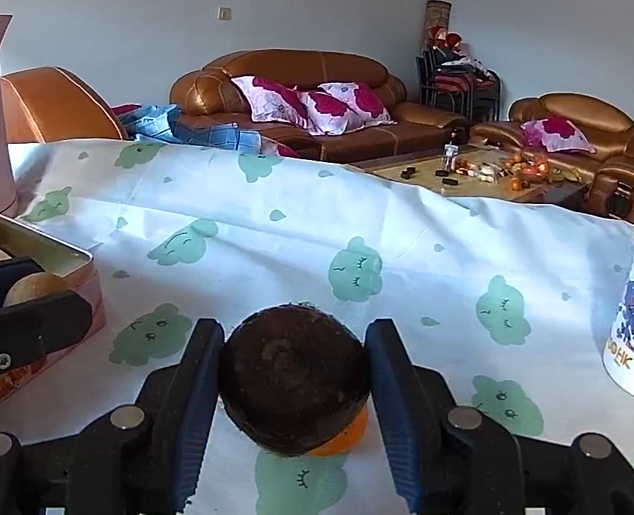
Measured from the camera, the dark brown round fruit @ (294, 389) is 10.8 cm away.
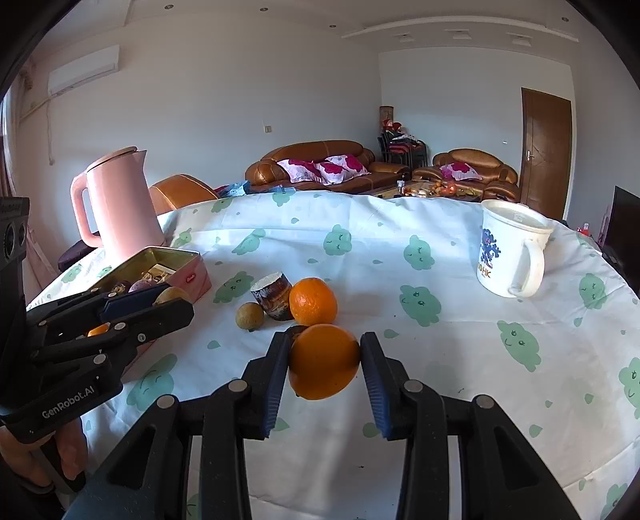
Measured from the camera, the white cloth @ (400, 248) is 34.3 cm away.
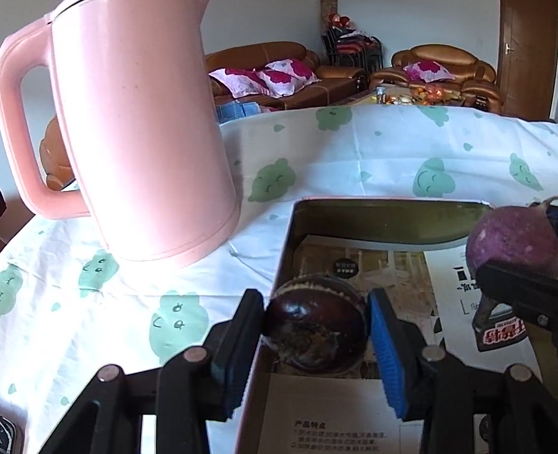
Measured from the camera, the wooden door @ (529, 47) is 231.4 cm away.
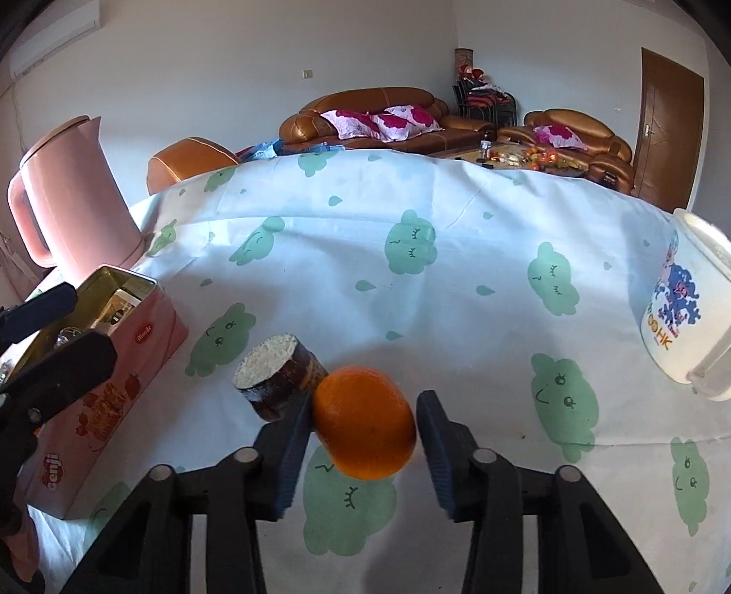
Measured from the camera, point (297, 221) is 27.6 cm away.
